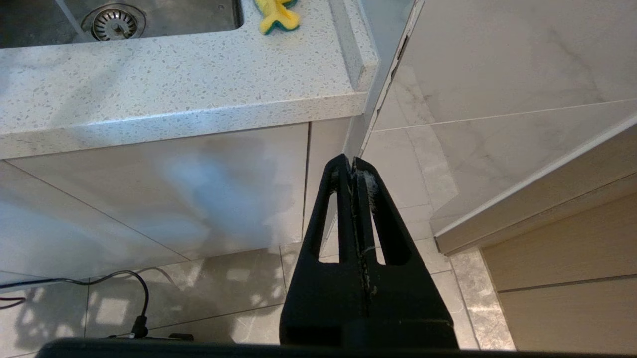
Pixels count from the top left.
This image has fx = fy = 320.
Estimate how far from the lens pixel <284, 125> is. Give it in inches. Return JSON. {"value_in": 13.6}
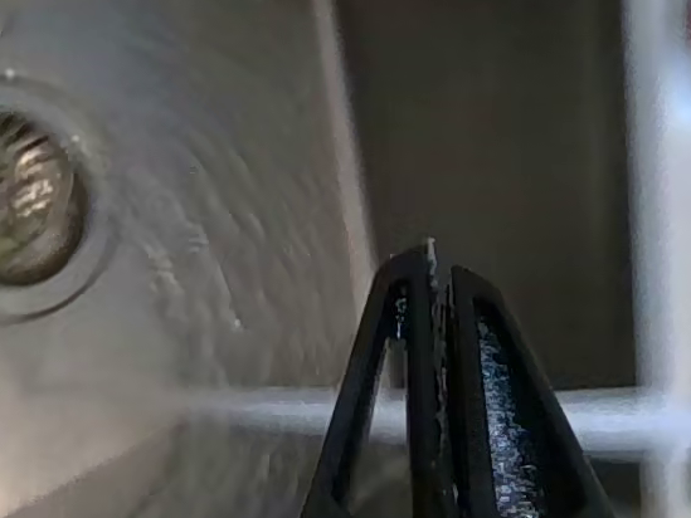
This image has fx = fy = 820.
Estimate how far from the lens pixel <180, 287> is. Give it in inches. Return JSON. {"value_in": 18.4}
